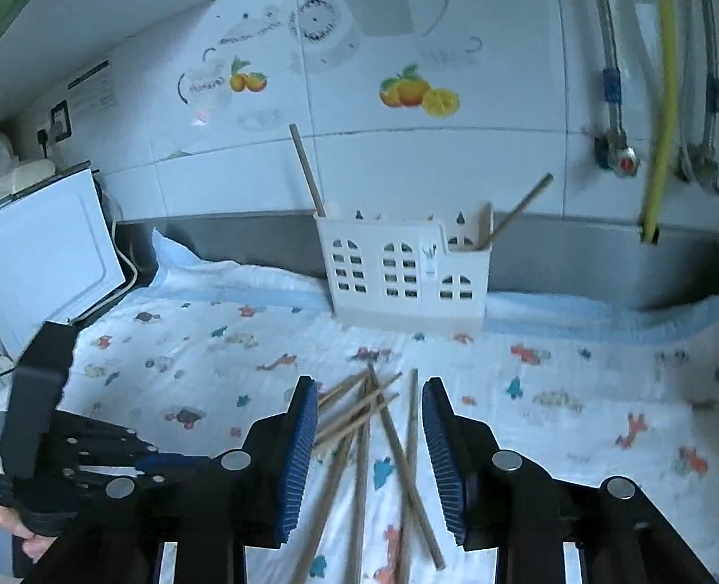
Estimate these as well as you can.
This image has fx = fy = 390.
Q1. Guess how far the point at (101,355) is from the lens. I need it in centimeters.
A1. 48.2

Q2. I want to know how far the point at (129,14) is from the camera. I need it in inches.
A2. 14.8

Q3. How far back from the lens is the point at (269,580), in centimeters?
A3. 21.7

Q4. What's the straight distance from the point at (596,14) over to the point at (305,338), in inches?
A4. 21.2

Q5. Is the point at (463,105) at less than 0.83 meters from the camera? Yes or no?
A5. Yes.

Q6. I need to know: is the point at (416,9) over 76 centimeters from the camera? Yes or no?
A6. No.

